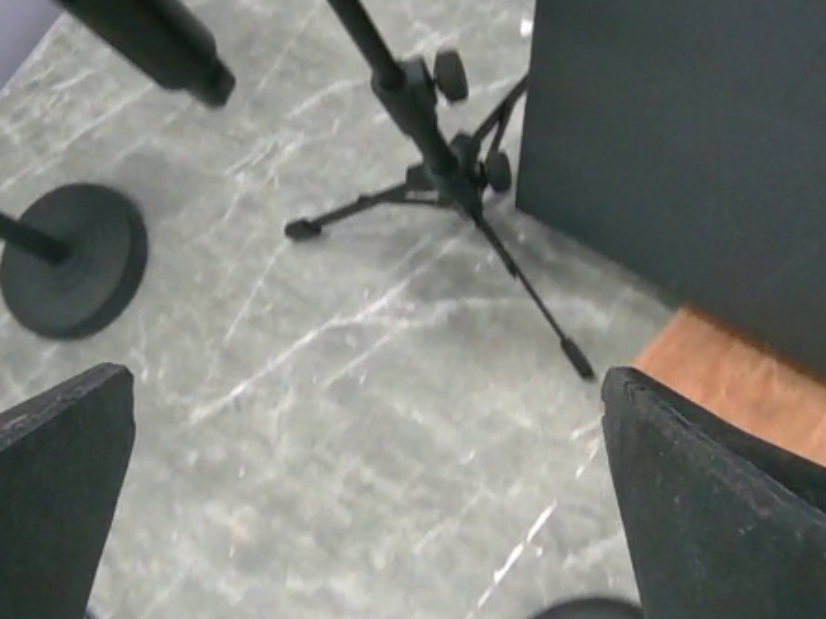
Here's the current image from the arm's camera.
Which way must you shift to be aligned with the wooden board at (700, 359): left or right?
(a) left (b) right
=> b
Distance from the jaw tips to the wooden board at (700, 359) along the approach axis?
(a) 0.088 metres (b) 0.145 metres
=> b
